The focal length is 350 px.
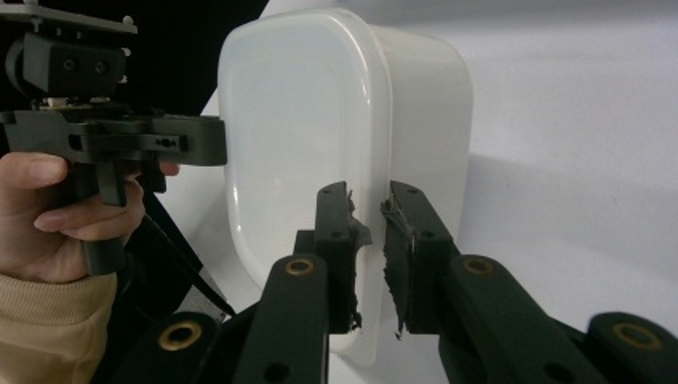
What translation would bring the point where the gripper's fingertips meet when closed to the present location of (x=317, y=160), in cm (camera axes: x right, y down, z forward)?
(-1.6, -1.8, 1.3)

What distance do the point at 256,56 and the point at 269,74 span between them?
0.013 meters

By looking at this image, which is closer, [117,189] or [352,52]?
[352,52]

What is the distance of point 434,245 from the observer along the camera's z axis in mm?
73

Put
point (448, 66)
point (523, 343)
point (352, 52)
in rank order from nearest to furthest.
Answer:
point (523, 343) < point (352, 52) < point (448, 66)

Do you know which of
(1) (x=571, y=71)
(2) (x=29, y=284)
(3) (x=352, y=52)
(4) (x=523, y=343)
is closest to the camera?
(4) (x=523, y=343)

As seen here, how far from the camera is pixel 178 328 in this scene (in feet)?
0.184

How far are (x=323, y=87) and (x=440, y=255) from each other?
2.44 inches

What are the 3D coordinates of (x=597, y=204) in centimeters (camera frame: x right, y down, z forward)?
(10.5, 0.5, 14.0)

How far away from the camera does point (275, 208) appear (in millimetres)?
170

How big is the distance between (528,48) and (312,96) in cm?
14.1

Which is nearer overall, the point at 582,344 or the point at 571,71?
the point at 582,344

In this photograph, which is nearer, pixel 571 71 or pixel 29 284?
pixel 571 71

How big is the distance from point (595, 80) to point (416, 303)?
0.151 metres

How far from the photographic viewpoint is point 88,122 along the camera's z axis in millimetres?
179

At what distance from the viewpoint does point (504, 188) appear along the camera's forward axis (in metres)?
0.168

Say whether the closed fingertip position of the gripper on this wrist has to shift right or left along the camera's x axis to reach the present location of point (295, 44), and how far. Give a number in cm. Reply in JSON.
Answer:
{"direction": "left", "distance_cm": 2.3}

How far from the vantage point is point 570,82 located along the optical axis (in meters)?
0.167

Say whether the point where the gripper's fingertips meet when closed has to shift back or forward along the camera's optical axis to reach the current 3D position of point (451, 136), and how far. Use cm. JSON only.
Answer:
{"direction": "forward", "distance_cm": 2.3}

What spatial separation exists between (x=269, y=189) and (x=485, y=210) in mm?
106

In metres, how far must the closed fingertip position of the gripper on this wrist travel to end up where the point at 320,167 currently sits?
0.025

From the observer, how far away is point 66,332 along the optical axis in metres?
0.260

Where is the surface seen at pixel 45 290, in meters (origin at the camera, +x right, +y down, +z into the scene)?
(-0.202, 0.068, 0.238)

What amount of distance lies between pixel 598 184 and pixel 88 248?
0.943 feet

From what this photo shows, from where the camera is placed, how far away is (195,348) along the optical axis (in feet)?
0.168

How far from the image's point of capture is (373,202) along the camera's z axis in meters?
0.098

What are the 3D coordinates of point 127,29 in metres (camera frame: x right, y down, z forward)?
(-0.136, -0.104, 0.221)
